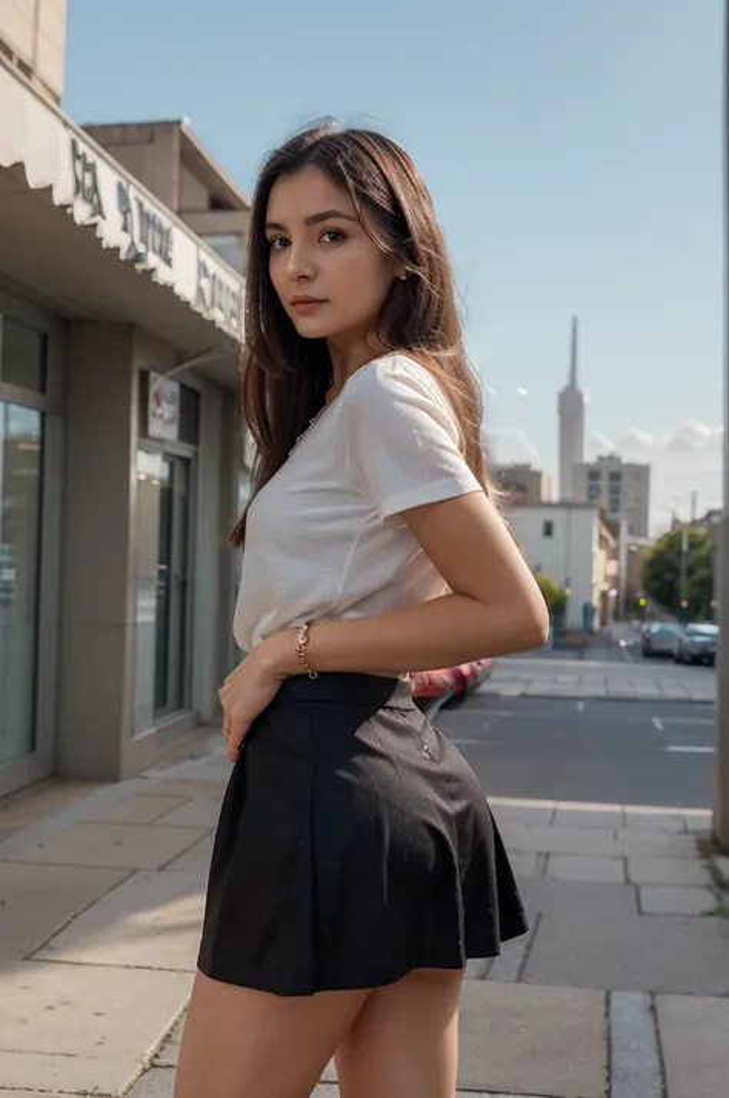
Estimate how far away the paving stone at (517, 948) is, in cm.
447.3
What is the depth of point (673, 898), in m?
5.551
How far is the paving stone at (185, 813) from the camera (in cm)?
709.4
